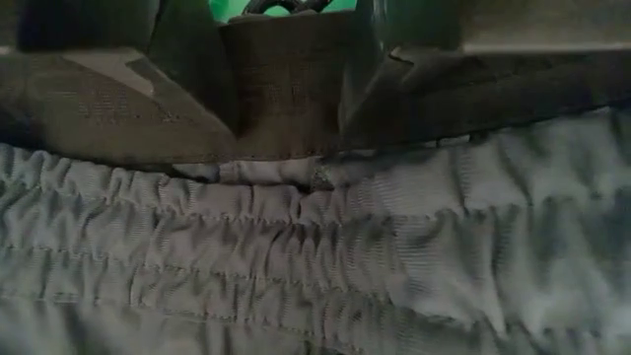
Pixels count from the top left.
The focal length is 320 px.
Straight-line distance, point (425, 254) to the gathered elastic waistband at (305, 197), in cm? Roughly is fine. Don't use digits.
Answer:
Four centimetres
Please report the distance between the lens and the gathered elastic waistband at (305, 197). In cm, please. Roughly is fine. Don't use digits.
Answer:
Ten centimetres
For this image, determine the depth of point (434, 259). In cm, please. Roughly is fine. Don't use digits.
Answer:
Eight centimetres
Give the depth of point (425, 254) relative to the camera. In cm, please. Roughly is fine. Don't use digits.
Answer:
Eight centimetres
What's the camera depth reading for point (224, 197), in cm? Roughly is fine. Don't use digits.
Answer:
Ten centimetres
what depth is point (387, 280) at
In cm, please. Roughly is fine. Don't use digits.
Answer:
Nine centimetres
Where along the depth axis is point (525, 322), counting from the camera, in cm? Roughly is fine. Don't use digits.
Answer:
Eight centimetres
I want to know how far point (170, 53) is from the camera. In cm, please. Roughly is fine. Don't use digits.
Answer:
Seven centimetres
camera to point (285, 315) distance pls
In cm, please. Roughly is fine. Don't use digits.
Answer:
Nine centimetres
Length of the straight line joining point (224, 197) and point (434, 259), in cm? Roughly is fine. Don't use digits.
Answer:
Seven centimetres
